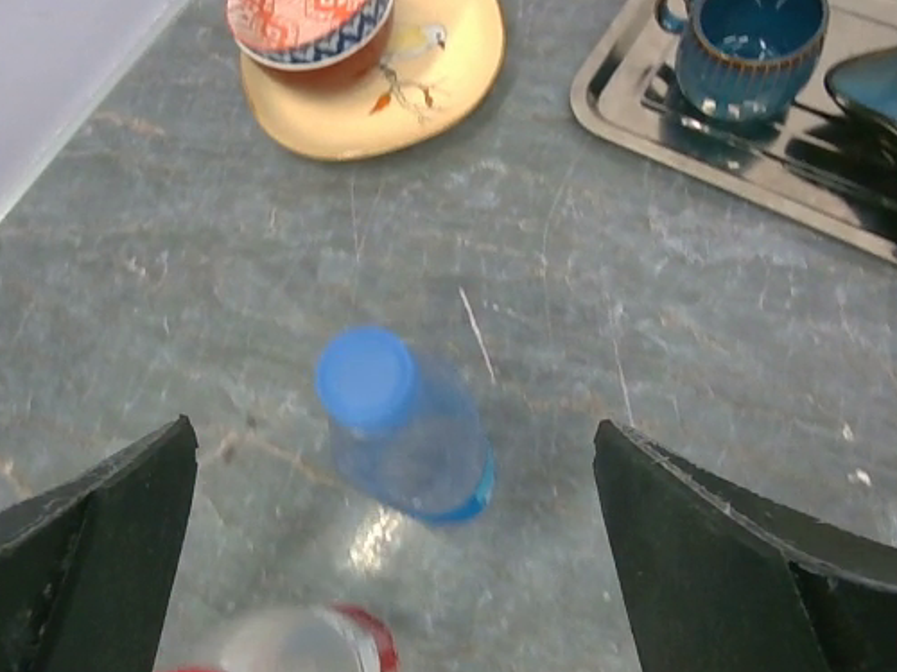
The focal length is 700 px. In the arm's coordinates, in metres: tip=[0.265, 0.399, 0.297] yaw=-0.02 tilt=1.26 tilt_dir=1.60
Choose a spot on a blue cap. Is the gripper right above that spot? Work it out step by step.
Blue cap: pixel (365, 371)
Going straight down, the gripper lands at: (486, 560)
Error right in the image ≈ -0.020 m
Error up in the image ≈ 0.038 m
Image right, in the arm's axes = (cos(yaw), sin(yaw)) = (cos(-0.02), sin(-0.02)) = (1.000, -0.020)
Image up, in the arm's axes = (-sin(yaw), cos(yaw)) = (0.020, 1.000)
Move = error right × image right + error up × image up = -0.020 × (1.000, -0.020) + 0.038 × (0.020, 1.000) = (-0.019, 0.038) m
Target = tip + move = (0.265, 0.399) + (-0.019, 0.038) = (0.246, 0.437) m
Distance to move = √((-0.019)² + 0.038²) = 0.042 m
Lined up (within 0.02 m)? 0.042 ≥ 0.02, so no
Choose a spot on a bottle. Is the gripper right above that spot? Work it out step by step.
Bottle: pixel (409, 439)
Going straight down, the gripper lands at: (486, 560)
Error right in the image ≈ -0.010 m
Error up in the image ≈ 0.023 m
Image right, in the arm's axes = (cos(yaw), sin(yaw)) = (cos(-0.02), sin(-0.02)) = (1.000, -0.020)
Image up, in the arm's axes = (-sin(yaw), cos(yaw)) = (0.020, 1.000)
Move = error right × image right + error up × image up = -0.010 × (1.000, -0.020) + 0.023 × (0.020, 1.000) = (-0.010, 0.023) m
Target = tip + move = (0.265, 0.399) + (-0.010, 0.023) = (0.255, 0.422) m
Distance to move = √((-0.010)² + 0.023²) = 0.025 m
Lined up (within 0.02 m)? 0.025 ≥ 0.02, so no
